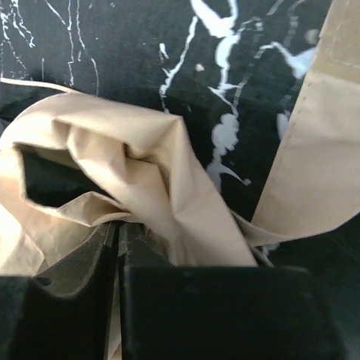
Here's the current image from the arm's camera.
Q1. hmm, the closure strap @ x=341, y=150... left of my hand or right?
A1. Right.

